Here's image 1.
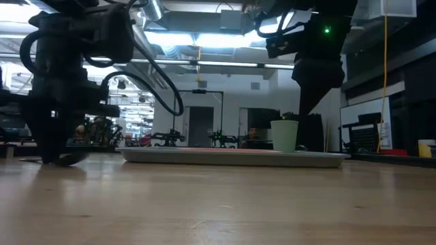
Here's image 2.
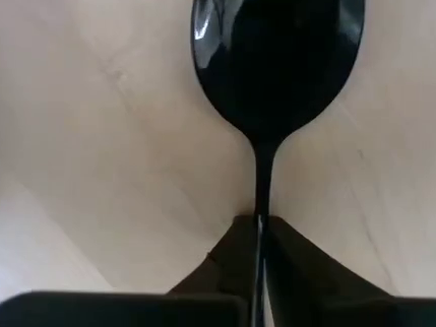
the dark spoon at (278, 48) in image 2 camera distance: 8.6 centimeters
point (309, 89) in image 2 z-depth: 8.8 centimeters
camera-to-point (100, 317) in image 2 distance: 3.5 centimeters
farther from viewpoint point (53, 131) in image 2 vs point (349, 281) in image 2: point (53, 131) in image 2
